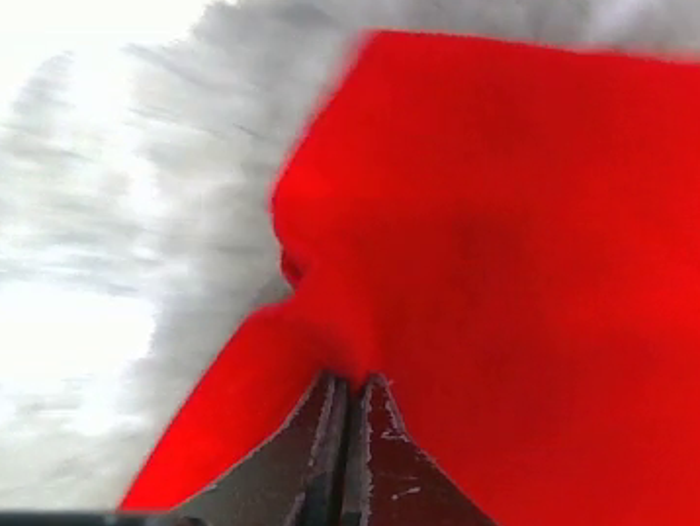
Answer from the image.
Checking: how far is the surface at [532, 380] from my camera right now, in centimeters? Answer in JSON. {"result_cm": 17.1}
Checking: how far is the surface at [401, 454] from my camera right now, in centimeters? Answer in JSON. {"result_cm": 9.9}
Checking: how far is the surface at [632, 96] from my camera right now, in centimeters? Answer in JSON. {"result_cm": 15.7}
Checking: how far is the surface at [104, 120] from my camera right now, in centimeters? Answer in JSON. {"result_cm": 14.5}
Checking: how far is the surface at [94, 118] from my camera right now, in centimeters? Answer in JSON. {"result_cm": 14.5}
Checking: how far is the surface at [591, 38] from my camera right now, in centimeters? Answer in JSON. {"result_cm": 15.0}
